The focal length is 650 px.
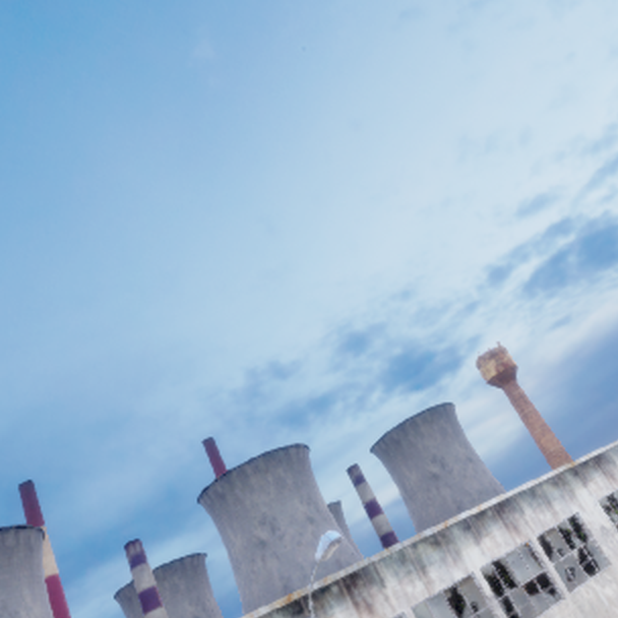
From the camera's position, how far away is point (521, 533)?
28.8m

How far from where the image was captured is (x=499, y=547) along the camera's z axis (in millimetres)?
27702

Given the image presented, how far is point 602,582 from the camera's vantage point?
2933 cm

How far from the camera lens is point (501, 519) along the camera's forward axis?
28.8 m

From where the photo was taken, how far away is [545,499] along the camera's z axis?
101 ft

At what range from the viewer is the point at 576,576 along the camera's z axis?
179 feet

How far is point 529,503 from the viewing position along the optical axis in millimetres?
30243
